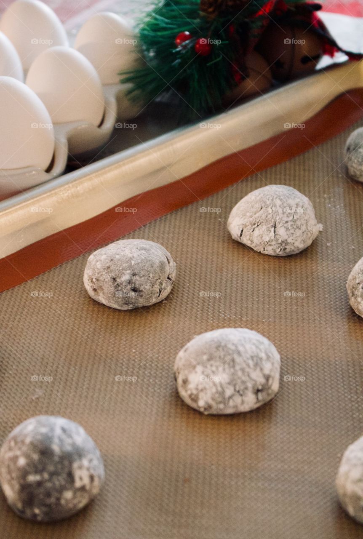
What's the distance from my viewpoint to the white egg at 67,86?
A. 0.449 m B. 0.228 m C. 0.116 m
A
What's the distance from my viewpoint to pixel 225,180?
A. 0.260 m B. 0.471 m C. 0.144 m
B
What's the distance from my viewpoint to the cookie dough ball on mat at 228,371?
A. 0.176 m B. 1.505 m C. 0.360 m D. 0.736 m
C
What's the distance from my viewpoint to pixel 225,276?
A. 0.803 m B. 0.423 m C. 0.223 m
B
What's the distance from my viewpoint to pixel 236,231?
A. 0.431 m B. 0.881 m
A
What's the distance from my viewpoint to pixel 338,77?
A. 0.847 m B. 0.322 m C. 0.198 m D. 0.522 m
D
